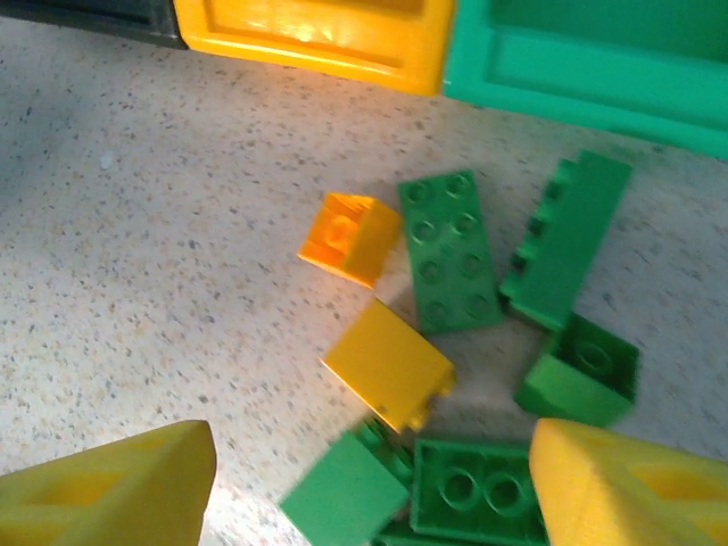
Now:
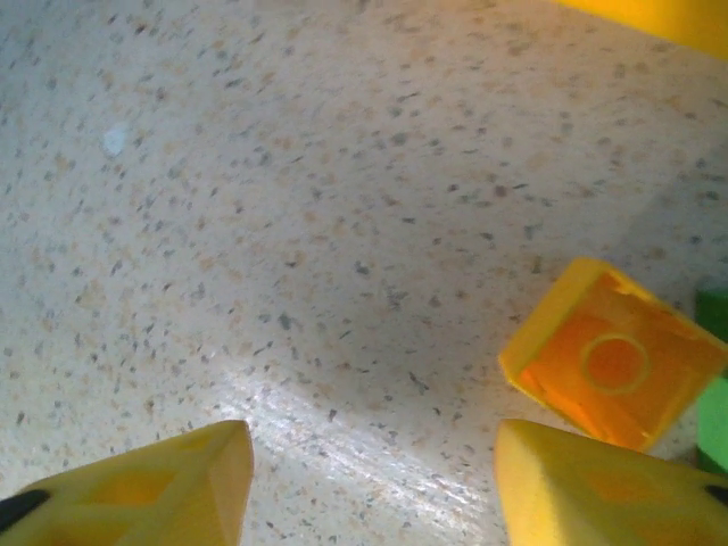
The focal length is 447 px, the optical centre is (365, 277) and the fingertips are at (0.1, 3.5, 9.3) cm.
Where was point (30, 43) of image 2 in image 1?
[66, 120]
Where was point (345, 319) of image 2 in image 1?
[224, 238]
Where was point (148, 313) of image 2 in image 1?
[116, 251]
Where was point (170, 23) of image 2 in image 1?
[140, 102]
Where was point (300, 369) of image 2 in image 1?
[200, 270]
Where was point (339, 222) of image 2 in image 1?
[222, 187]
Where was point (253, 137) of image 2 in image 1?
[178, 151]
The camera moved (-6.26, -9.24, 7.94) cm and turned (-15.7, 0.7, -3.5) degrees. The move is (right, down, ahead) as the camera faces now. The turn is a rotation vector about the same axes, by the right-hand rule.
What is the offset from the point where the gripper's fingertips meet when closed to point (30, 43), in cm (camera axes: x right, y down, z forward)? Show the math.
In image 1: (66, 120)
Lens distortion: small
Without the rotation = (66, 120) rotated by (15.7, -0.7, 3.5) degrees = (25, -62)
Disparity in y = -62 - 43 = -105 px
Pixels from centre = -62 - 277 = -339 px
Depth = (focal length * move down - pixels from centre * move ahead) / disparity = (447 * (-9.24) - (-339) * 7.94) / (-105) = (-4130.28 - (-2691.66)) / (-105) = -1438.62 / (-105) = 13.7 cm
Right of the camera ~ -10.4 cm
Down from the camera ~ -7.3 cm
From the fingertips = (right, down, depth) - fingertips = (-10.4, -7.3, 13.7) - (0.1, 3.5, 9.3) = (-10.5, -10.8, 4.4) cm
Between the fingers? no
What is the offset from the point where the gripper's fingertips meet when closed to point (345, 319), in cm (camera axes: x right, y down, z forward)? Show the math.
In image 1: (224, 238)
Lens distortion: small
Without the rotation = (224, 238) rotated by (15.7, -0.7, 3.5) degrees = (215, 98)
Disparity in y = 98 - 319 = -221 px
Pixels from centre = 98 - 277 = -179 px
Depth = (focal length * move down - pixels from centre * move ahead) / disparity = (447 * (-9.24) - (-179) * 7.94) / (-221) = (-4130.28 - (-1421.26)) / (-221) = -2709.02 / (-221) = 12.3 cm
Right of the camera = (x - centre x) * depth / focal length = (345 - 365) * 12.3 / 447 = -0.6 cm
Down from the camera = (y - centre y) * depth / focal length = (319 - 277) * 12.3 / 447 = 1.2 cm
From the fingertips = (right, down, depth) - fingertips = (-0.6, 1.2, 12.3) - (0.1, 3.5, 9.3) = (-0.7, -2.3, 3.0) cm
Between the fingers? no
